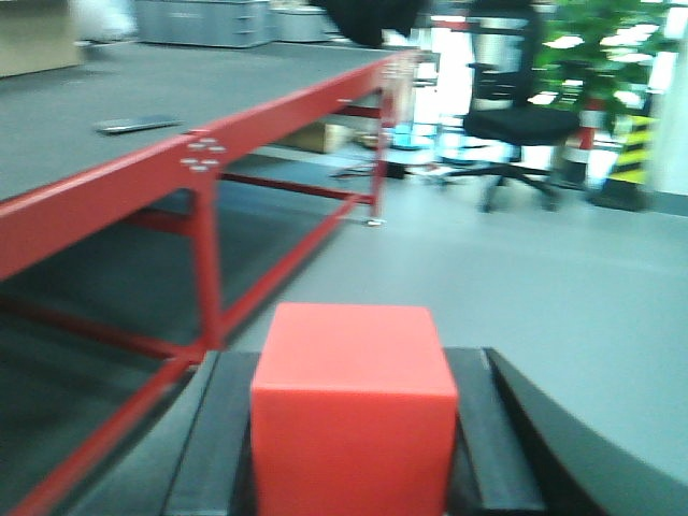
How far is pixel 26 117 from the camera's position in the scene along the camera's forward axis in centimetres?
109.6

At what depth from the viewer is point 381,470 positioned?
88 millimetres

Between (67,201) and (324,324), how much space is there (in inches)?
31.41

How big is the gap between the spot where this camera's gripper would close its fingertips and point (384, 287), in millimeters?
1987

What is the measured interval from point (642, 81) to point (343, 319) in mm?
3269

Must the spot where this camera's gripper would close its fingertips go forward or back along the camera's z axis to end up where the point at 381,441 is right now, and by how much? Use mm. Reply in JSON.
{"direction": "back", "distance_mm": 34}

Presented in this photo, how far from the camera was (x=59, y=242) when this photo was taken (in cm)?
77.2

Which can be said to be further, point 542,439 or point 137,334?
point 137,334

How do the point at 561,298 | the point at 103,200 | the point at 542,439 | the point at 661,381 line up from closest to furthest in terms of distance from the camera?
the point at 542,439
the point at 103,200
the point at 661,381
the point at 561,298

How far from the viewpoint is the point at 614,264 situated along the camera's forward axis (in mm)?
2275

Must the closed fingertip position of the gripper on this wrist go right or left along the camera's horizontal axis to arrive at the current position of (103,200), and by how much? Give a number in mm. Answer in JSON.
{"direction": "left", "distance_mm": 386}

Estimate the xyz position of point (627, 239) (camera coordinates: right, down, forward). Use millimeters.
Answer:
(1323, 6, 2497)

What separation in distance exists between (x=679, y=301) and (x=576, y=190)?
1.188 m

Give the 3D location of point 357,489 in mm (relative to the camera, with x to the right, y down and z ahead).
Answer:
(2, 42, 89)

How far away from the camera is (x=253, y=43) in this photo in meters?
2.325

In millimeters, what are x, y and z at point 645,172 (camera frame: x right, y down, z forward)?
(1556, -338, 2759)

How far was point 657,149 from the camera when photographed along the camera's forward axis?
269.8 cm

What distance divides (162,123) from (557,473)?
112.5 cm

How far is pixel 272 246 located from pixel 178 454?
2.344 meters

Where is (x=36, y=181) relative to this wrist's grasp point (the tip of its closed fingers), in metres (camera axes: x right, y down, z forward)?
(-0.491, -0.120, 0.728)

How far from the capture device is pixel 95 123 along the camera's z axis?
1.106 meters

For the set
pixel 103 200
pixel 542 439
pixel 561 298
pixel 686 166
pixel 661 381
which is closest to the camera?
pixel 542 439

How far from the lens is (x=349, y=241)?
8.114ft

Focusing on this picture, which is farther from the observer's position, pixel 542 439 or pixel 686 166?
pixel 686 166

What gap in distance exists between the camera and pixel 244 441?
0.089 m

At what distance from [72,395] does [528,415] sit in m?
1.711

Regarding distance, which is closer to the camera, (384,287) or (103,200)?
(103,200)
